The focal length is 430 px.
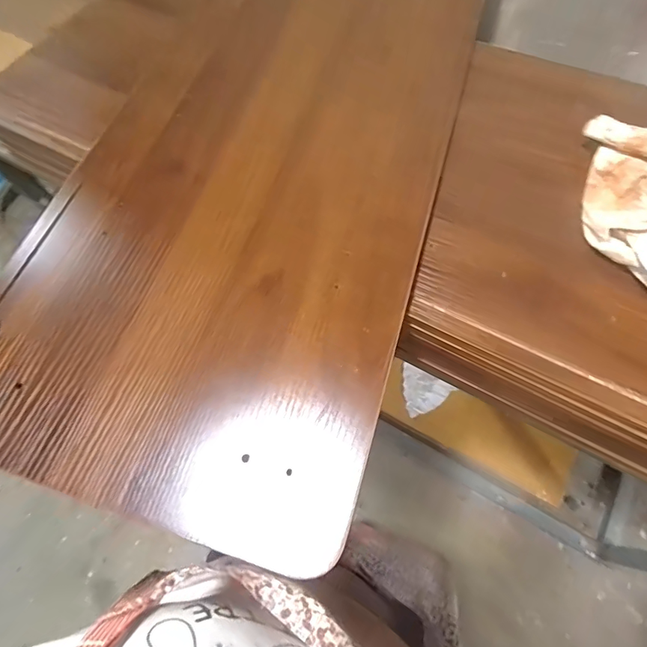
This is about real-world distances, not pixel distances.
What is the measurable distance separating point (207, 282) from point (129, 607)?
221mm

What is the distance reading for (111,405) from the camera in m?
0.332

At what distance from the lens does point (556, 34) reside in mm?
601

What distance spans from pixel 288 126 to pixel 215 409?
11.08 inches

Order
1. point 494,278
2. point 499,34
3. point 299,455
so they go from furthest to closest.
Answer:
point 499,34 → point 494,278 → point 299,455

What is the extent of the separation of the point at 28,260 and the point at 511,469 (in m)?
1.175

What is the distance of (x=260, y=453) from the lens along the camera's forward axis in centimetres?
31.1

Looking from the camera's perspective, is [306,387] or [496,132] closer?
[306,387]

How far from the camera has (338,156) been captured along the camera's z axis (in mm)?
400

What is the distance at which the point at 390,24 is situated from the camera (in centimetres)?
45.3

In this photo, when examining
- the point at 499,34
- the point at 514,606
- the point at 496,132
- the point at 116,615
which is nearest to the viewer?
the point at 116,615

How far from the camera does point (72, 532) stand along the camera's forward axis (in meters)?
1.198

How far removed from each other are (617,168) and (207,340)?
1.218ft

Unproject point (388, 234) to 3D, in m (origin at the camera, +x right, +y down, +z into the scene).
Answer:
(0.057, -0.078, 0.364)

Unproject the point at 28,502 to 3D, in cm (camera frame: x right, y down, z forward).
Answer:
(-79.3, 47.6, 123.9)

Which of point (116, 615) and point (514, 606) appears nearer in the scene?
point (116, 615)

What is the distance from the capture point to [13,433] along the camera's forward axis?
0.329 metres

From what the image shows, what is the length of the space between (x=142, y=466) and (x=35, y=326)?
15.4 centimetres

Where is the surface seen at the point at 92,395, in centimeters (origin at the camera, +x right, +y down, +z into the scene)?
(-17.3, 5.2, 33.7)

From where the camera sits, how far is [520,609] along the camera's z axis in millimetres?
1073

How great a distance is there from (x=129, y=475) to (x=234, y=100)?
37.3cm

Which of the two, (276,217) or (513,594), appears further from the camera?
(513,594)

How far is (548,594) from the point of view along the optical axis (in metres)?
1.060
